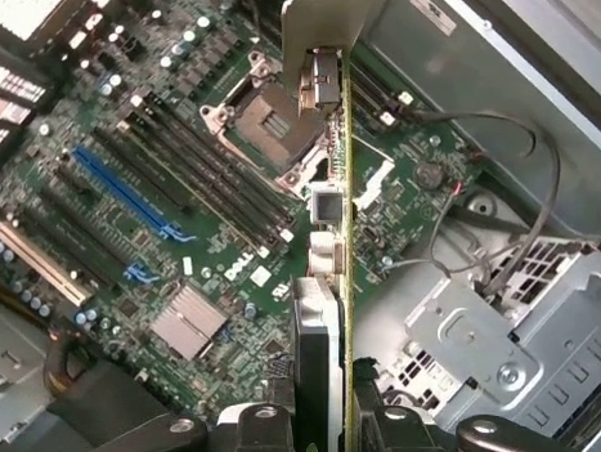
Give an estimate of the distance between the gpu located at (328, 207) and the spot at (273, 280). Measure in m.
0.250 m
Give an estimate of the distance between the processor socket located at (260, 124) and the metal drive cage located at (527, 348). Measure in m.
0.242 m
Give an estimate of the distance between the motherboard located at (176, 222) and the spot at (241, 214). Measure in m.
0.050 m
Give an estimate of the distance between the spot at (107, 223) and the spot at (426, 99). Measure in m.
0.261 m
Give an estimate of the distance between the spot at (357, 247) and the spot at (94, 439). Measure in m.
0.220 m
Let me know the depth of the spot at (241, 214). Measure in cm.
38.6 cm
